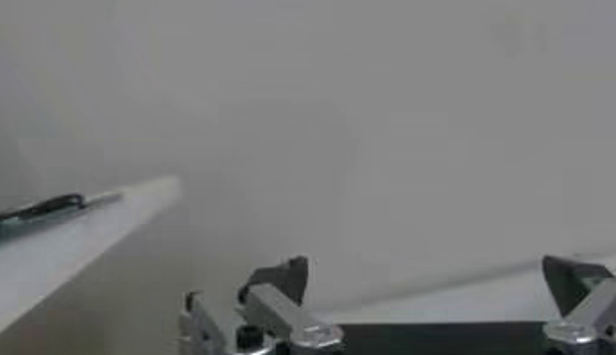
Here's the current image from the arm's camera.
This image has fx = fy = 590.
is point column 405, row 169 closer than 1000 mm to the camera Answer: Yes
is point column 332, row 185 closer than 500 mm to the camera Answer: No
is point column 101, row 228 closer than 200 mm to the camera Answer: No
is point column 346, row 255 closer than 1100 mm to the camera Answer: Yes
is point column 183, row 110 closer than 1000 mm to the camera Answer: Yes
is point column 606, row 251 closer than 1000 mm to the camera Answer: Yes
